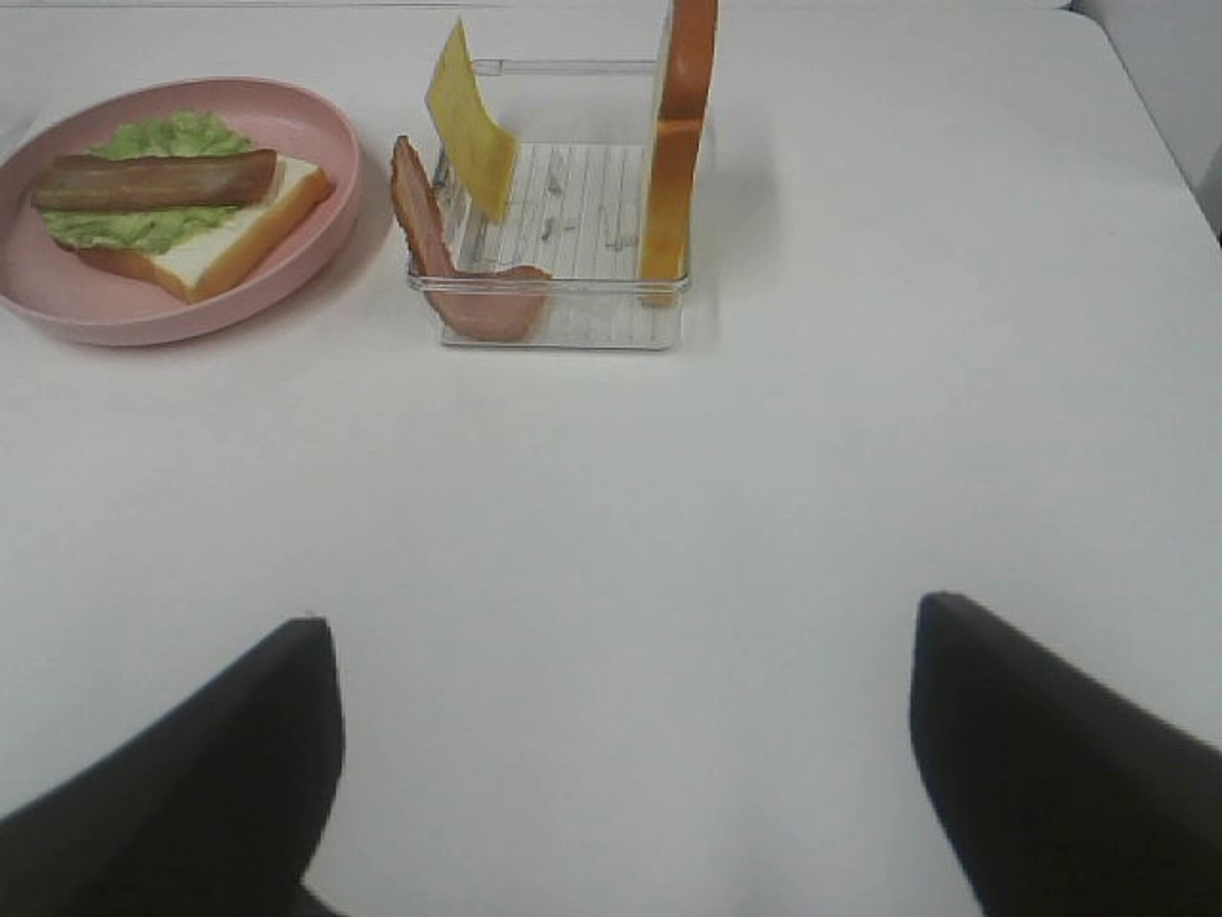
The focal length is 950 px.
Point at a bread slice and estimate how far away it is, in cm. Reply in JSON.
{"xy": [205, 266], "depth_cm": 47.8}
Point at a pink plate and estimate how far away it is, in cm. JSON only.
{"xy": [83, 304], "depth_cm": 48.9}
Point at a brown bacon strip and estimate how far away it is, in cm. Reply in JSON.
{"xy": [79, 182], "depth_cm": 50.2}
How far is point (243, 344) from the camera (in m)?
0.478
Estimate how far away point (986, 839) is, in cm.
10.2
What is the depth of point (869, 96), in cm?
60.0
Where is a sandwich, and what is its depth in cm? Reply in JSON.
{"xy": [176, 205], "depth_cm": 49.9}
